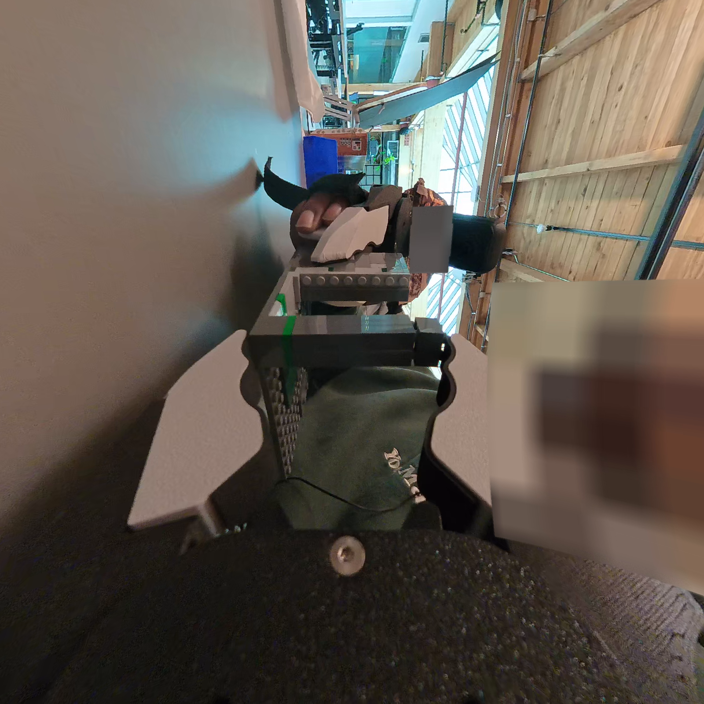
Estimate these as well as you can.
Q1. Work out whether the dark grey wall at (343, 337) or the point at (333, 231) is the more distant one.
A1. The point at (333, 231).

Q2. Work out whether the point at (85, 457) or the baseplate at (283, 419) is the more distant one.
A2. The baseplate at (283, 419).

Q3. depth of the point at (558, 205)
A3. 367.9 cm.

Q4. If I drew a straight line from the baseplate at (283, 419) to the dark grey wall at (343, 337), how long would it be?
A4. 6.5 cm.

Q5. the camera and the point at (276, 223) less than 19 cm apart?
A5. No.

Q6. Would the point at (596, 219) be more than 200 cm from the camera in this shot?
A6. Yes.

